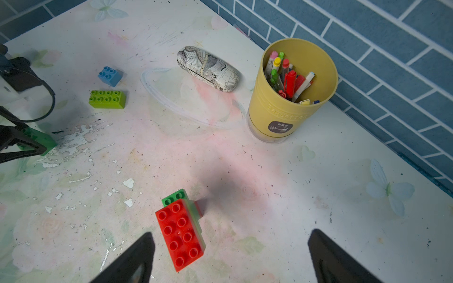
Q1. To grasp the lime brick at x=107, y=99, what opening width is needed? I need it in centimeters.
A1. about 3.7 cm

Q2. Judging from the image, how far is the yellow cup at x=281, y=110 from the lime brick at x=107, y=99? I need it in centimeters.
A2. about 37.5 cm

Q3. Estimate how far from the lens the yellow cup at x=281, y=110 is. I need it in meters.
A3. about 0.243 m

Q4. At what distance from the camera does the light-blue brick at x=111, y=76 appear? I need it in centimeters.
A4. about 37.8 cm

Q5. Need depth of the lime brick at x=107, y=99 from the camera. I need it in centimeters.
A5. about 35.7 cm

